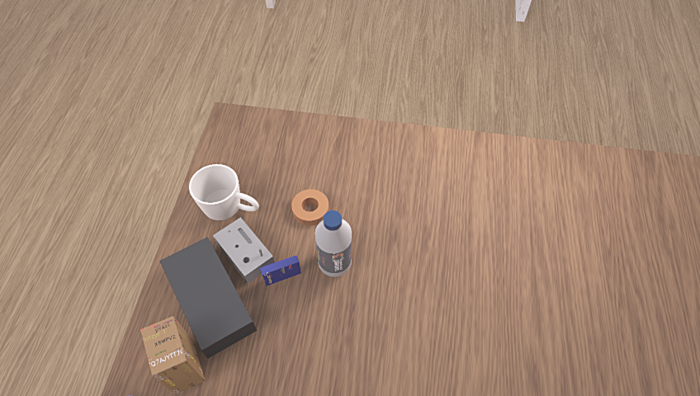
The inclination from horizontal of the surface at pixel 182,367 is 89°.
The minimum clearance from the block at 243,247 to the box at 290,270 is 1.1 cm.
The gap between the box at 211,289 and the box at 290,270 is 4.9 cm.
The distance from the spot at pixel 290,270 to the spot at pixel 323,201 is 15.6 cm.
